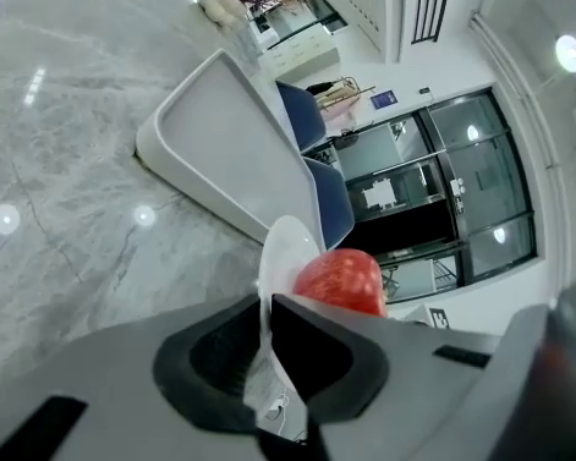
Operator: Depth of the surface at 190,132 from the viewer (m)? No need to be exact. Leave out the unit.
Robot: 0.16
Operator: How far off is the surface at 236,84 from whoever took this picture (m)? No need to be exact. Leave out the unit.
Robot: 0.26
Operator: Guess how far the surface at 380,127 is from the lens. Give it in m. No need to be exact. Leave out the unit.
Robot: 3.22
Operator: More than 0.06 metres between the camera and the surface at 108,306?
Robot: yes
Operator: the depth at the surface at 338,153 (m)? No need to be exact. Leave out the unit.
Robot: 3.63
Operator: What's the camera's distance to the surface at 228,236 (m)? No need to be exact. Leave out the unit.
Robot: 0.20
